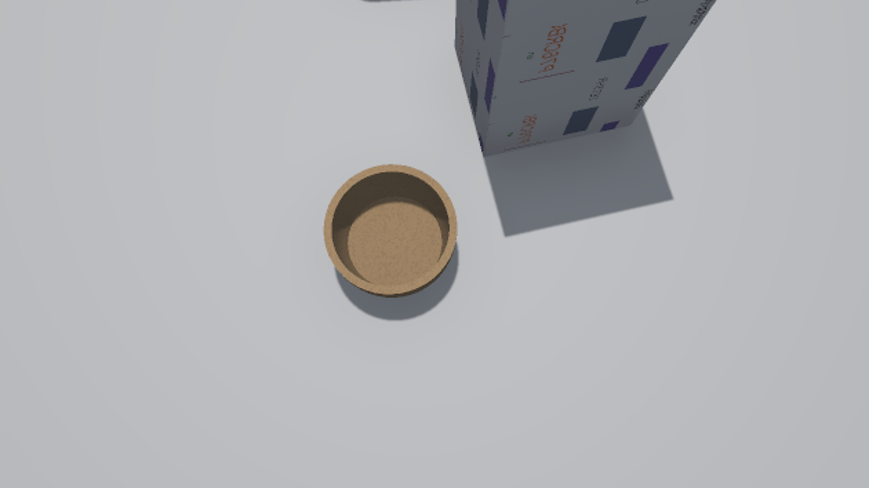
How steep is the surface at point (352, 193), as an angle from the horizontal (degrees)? 85
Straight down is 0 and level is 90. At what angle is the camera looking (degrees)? 13
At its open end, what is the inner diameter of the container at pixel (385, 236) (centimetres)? 5.7
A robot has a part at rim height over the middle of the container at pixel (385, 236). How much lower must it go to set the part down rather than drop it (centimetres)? 3.1
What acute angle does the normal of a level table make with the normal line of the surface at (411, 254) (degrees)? 0
